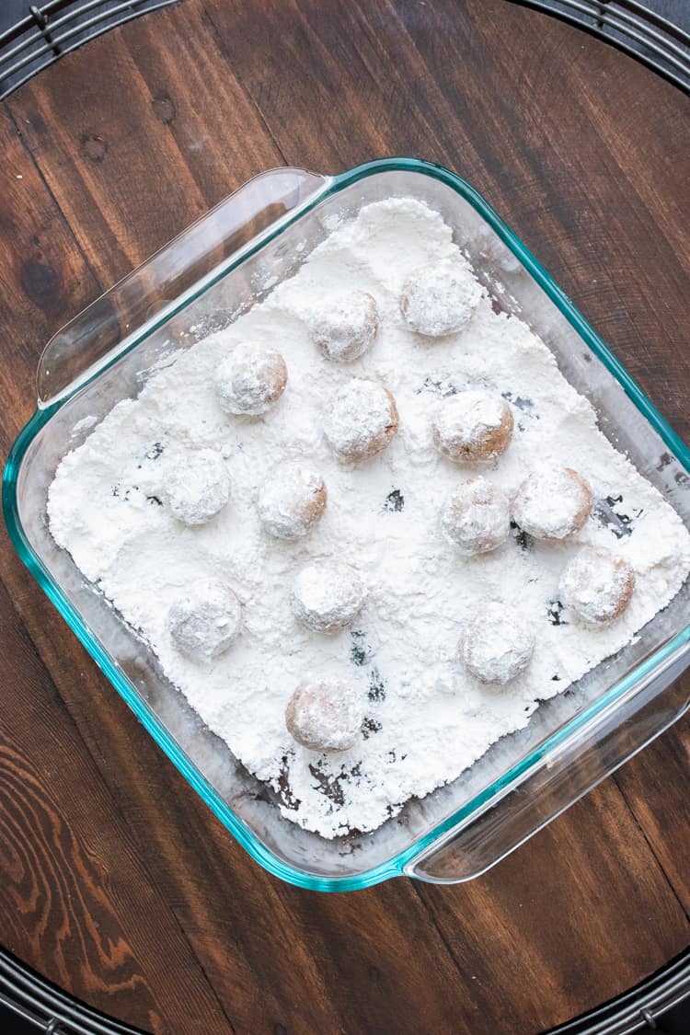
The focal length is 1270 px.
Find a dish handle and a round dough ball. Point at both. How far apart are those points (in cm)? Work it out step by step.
Dish handle: at (171, 280), depth ≈ 54.0 cm
Round dough ball: at (360, 419), depth ≈ 52.3 cm
Difference across the image ≈ 10.1 cm
Depth difference = 54.0 − 52.3 = 1.7 cm
Total distance = √(difference across the image² + depth difference²) = √(10.1² + 1.7²) = 10.2 cm
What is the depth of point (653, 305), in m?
0.55
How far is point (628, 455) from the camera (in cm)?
54.5
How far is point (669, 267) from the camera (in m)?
0.55
